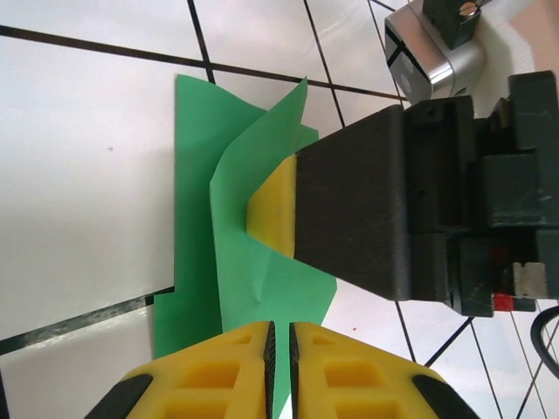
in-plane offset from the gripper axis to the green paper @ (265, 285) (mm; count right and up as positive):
(-8, -29)
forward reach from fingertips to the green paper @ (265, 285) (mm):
58
